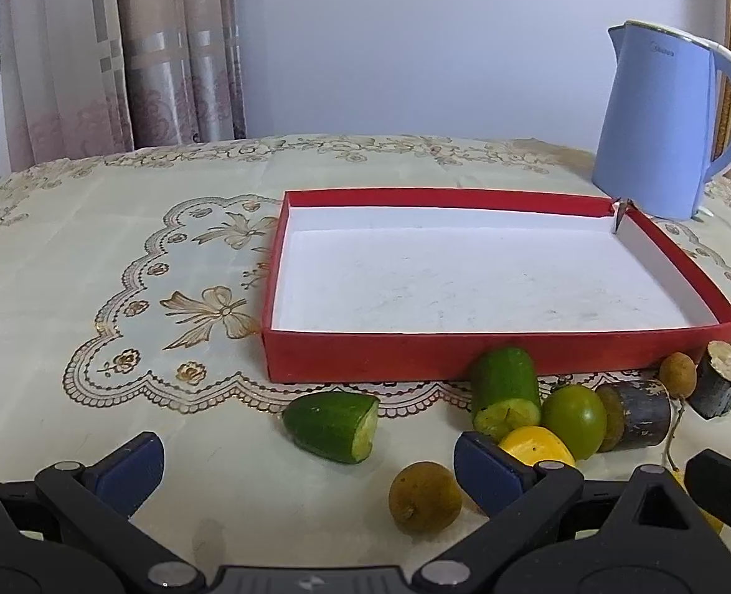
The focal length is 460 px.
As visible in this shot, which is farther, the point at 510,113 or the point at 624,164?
the point at 510,113

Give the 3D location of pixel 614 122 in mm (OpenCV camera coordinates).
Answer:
(316, -219, 494)

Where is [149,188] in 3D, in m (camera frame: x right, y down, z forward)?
(-0.241, -0.127, 0.478)

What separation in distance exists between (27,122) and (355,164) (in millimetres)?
698

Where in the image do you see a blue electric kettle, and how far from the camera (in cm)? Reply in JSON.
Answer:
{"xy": [663, 123], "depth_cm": 44.3}

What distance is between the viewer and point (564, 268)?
35.4 centimetres

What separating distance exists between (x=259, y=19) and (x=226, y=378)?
4.175ft

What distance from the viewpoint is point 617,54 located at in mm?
482

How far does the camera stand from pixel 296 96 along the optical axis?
1.267 metres

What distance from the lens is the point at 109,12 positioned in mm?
693

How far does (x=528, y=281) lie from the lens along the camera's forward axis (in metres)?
0.333

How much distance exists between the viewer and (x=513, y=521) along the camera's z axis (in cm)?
7.4

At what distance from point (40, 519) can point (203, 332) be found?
0.203 m

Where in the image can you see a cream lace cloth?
[65,297]

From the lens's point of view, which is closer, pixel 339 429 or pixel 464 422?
pixel 339 429

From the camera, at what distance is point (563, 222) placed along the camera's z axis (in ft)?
1.326

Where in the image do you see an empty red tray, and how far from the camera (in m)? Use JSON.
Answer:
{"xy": [439, 357], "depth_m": 0.231}

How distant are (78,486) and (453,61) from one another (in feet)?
4.208

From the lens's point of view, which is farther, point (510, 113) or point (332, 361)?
point (510, 113)

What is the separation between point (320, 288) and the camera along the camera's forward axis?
0.314 meters
